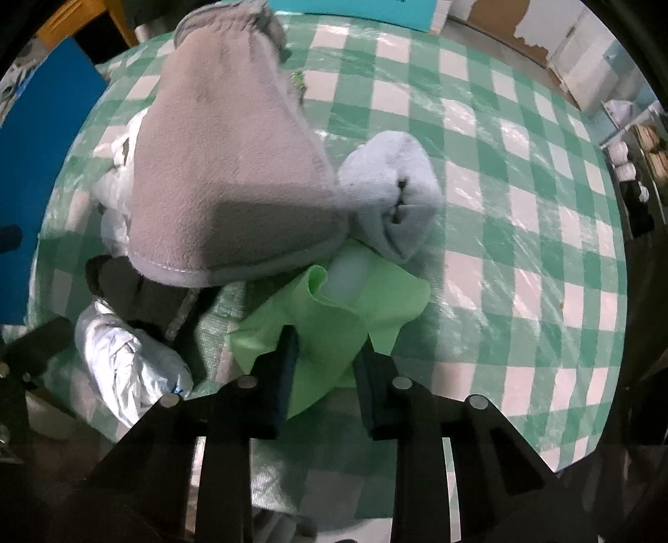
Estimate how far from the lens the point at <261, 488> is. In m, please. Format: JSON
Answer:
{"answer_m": 0.095}
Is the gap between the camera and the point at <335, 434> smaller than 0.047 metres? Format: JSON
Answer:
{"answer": false}
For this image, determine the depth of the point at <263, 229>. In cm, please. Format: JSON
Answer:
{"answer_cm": 10.7}
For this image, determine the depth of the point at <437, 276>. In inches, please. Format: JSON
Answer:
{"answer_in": 5.7}
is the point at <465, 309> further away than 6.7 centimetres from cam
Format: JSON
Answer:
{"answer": true}
